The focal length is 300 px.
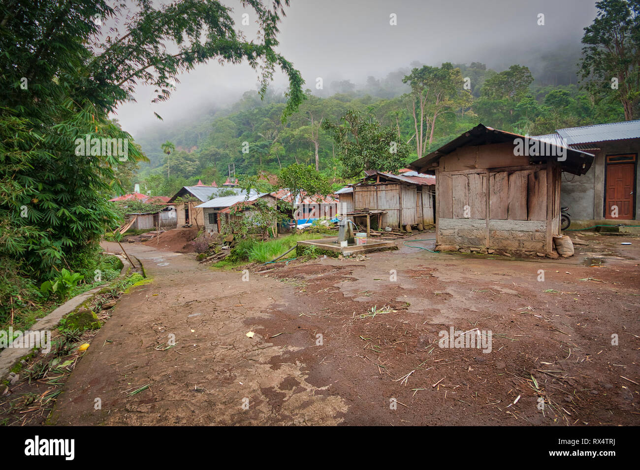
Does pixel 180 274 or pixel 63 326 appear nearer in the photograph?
pixel 63 326

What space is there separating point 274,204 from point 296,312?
13.0 m

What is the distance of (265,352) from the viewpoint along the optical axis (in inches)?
135

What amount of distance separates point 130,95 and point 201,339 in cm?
851

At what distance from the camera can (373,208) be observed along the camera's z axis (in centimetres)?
1691

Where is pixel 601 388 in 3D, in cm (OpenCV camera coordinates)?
(236, 129, 248)

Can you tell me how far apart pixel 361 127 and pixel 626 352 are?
2201 cm

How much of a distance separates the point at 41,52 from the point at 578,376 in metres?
10.3

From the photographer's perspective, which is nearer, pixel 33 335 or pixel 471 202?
pixel 33 335

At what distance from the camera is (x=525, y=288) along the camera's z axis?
16.7 ft

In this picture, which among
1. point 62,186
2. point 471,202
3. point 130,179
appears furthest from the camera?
point 130,179

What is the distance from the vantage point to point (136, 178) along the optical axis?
213 feet

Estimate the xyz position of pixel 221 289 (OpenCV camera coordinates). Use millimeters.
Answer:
(-2264, 1248, 6777)

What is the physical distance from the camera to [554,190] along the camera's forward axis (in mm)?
8320

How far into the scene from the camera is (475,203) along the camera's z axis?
8.91 m

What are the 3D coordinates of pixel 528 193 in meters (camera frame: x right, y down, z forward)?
(5.63, -1.11, 8.00)

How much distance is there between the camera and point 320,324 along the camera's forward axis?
415cm

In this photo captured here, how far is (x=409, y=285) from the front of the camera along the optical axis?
5719 mm

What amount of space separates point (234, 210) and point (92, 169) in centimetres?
900

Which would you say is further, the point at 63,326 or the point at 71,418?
the point at 63,326

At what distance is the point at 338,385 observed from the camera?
2.70 metres

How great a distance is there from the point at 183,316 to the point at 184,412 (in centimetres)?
274

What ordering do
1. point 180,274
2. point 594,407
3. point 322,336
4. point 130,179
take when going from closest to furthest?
point 594,407 → point 322,336 → point 180,274 → point 130,179
